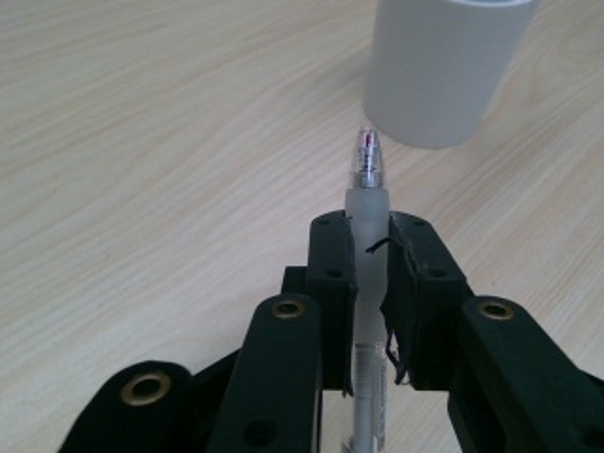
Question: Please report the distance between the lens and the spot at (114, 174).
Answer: 24.9 centimeters.

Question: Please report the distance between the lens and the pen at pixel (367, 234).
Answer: 9.7 centimeters.

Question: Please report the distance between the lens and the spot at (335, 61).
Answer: 31.3 centimeters.

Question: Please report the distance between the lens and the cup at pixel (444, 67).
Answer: 21.7 centimeters.

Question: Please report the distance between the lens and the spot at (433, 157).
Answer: 25.9 centimeters.

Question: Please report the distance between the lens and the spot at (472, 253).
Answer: 21.9 centimeters.

